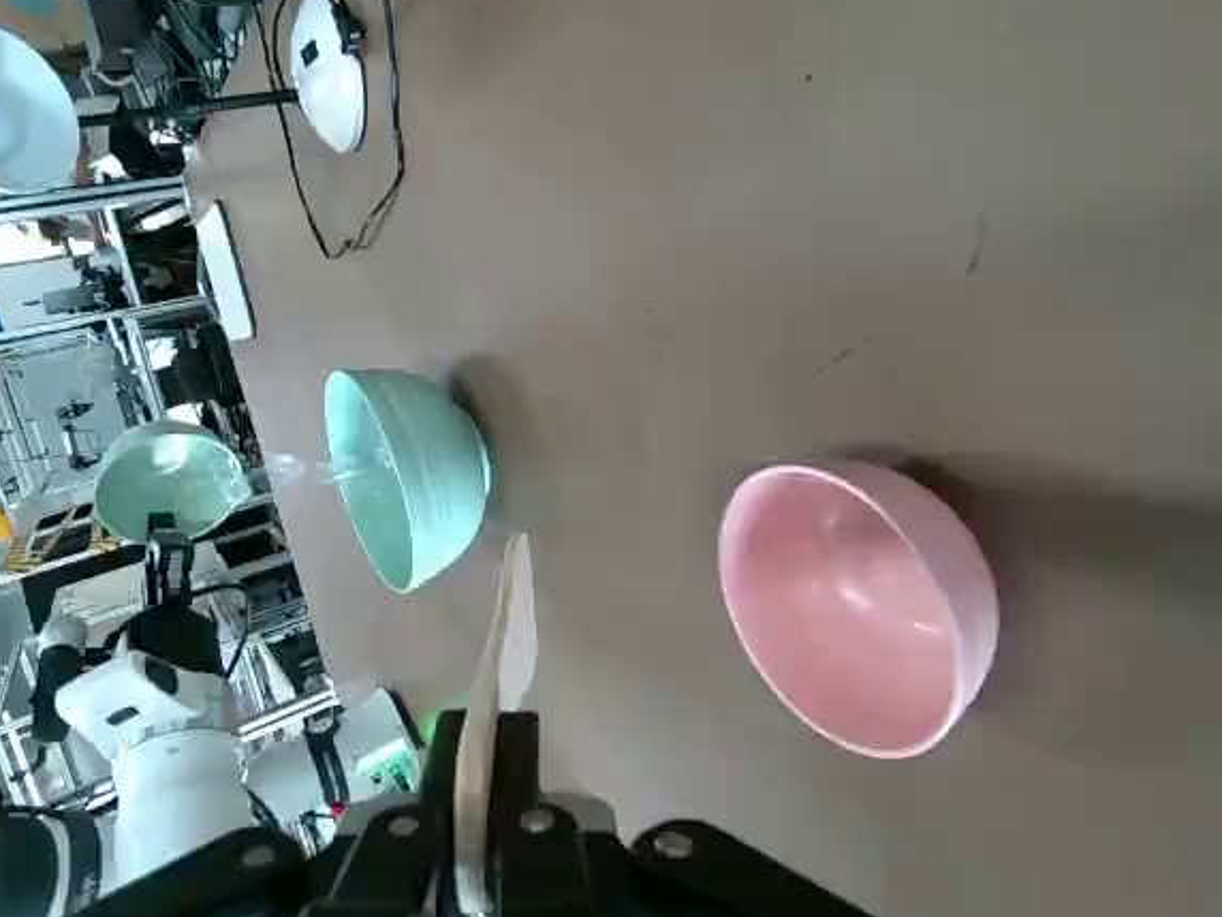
- How wide is the light pink bowl @ (859, 584) where the fingers would close on it? Use a full sentence.
- A grasp on the light pink bowl @ (859, 584) requires a jaw opening of about 113mm.
